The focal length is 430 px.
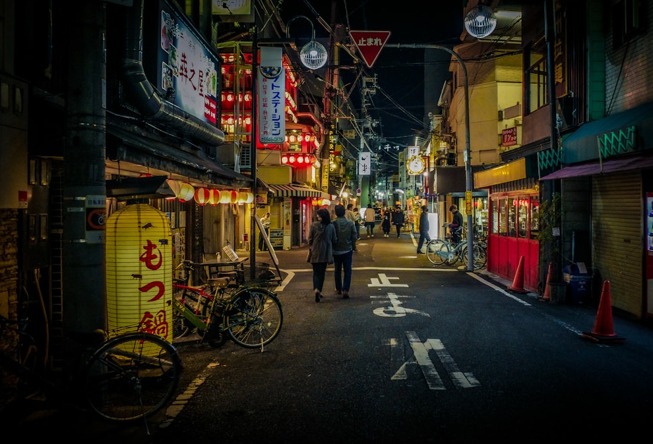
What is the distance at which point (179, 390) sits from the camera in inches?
205

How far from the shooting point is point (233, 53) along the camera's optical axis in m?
18.9

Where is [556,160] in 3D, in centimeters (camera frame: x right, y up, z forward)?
(549, 147, 1032)

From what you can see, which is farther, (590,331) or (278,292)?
(278,292)

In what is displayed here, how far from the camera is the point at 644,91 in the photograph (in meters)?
8.93

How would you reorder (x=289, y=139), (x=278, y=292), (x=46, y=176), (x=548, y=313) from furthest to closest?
1. (x=289, y=139)
2. (x=278, y=292)
3. (x=548, y=313)
4. (x=46, y=176)

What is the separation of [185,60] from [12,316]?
7.18 meters

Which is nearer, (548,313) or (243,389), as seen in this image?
(243,389)

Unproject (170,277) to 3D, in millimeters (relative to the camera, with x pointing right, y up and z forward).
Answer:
(-2122, -749, 5877)

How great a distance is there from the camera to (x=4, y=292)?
15.7 ft

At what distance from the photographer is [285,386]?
528 cm

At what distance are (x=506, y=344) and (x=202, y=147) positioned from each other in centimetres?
968

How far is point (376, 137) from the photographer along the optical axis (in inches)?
1720

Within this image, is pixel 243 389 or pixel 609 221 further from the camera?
pixel 609 221

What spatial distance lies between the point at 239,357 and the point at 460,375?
3147 millimetres

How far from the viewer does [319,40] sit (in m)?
17.3

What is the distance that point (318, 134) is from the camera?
36.0 m

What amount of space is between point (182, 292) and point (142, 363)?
2.67 meters

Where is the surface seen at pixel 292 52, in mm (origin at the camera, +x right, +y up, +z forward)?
(-2465, 12309, 31284)

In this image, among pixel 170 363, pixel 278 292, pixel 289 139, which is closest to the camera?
pixel 170 363

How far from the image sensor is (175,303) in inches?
255

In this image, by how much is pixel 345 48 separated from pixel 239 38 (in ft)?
12.8

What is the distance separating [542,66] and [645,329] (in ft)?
30.9
